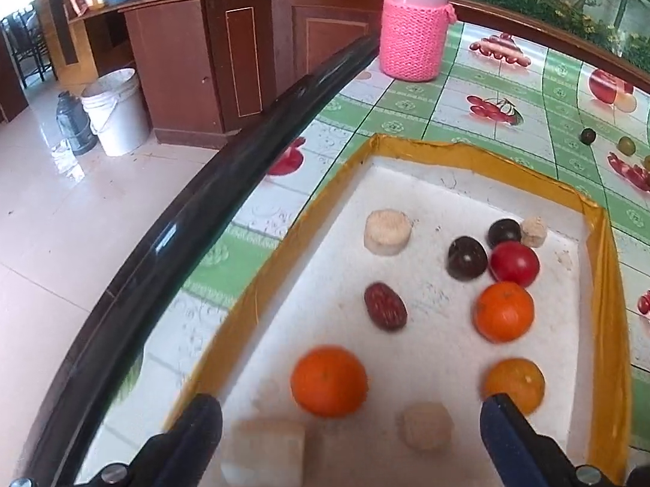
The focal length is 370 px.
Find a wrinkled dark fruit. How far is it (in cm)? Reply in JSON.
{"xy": [386, 309], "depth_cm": 19.4}
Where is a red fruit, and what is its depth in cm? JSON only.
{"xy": [513, 260], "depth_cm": 20.6}
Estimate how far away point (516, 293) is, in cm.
18.7
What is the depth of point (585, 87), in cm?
40.7
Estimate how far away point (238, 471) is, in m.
0.13
